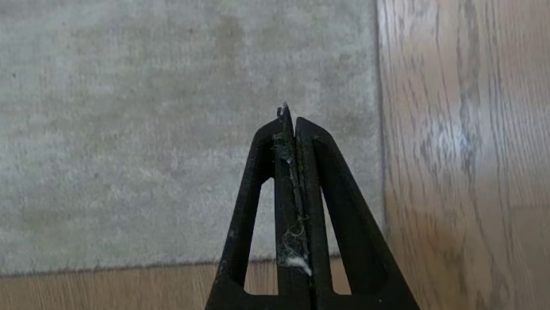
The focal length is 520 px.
From this vantage point, how far off is pixel (344,133)? Round it.

60 cm

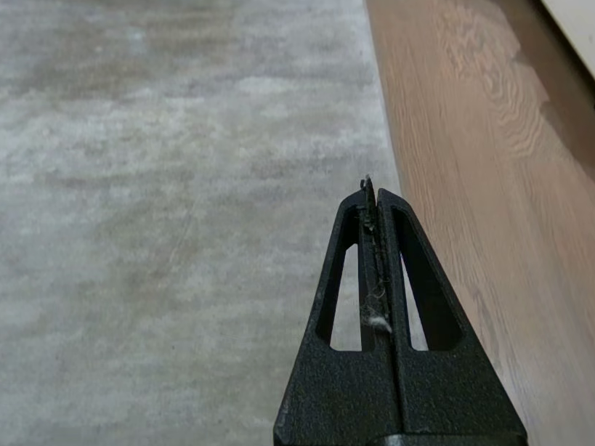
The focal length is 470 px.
From this vantage point, how far off is pixel (456,76)? Round it.

124 cm

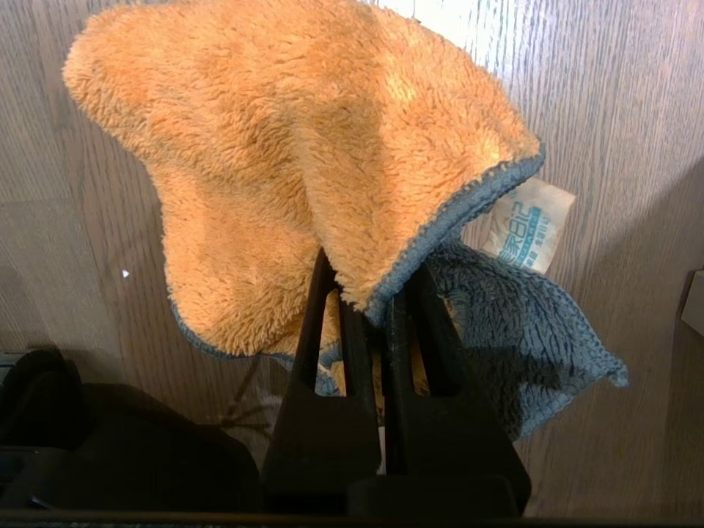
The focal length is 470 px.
From this vantage point, how far off is pixel (243,409)? Round it.

53 cm

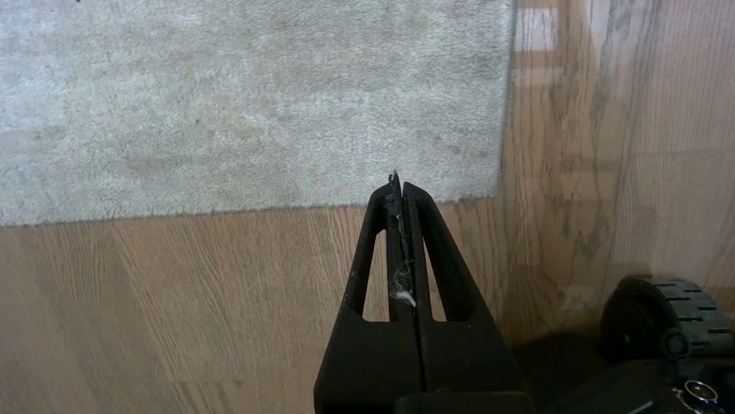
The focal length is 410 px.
From this vantage point, how far off is pixel (389,93)? Round it.

43 cm

